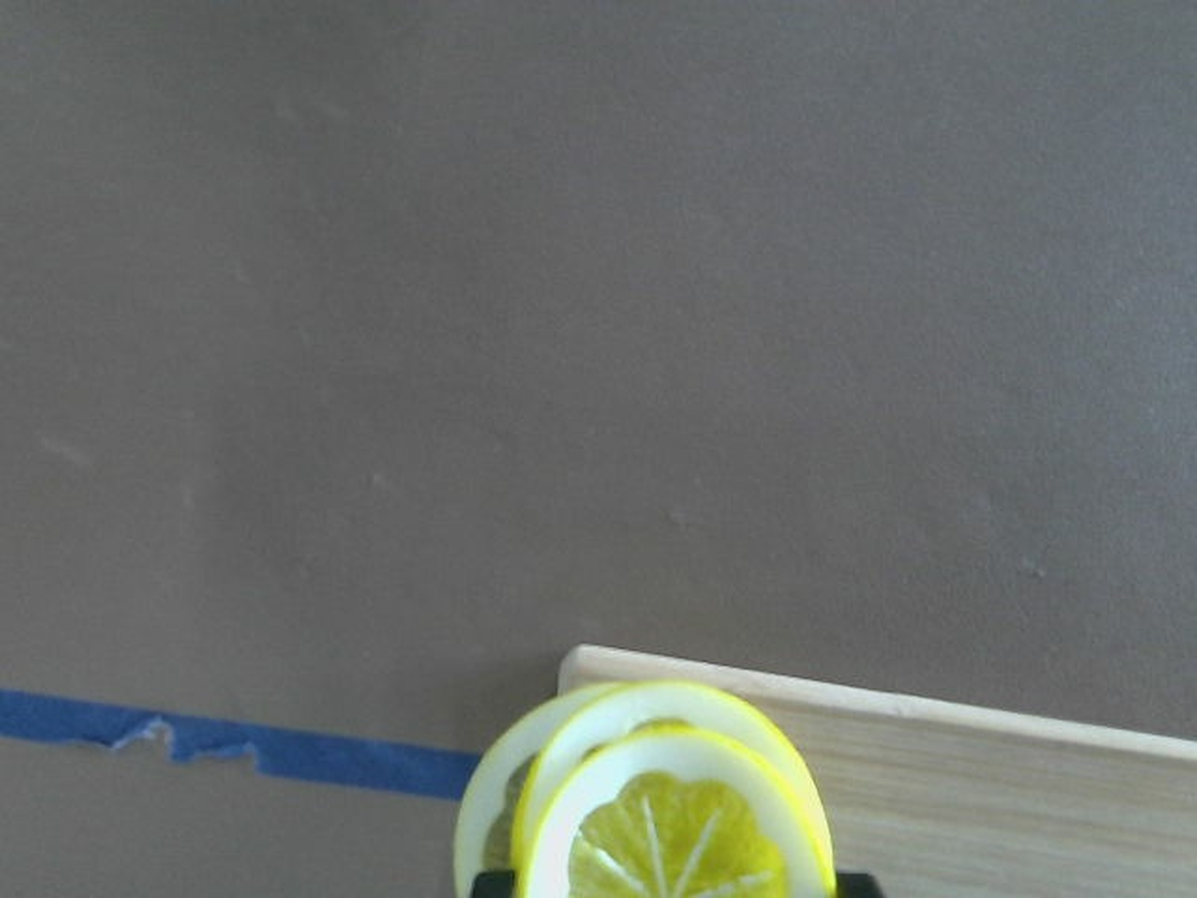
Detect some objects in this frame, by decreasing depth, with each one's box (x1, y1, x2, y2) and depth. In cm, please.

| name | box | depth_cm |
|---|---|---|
| blue tape strip | [0, 688, 479, 799] | 18.6 |
| light wooden board | [559, 645, 1197, 898] | 17.2 |

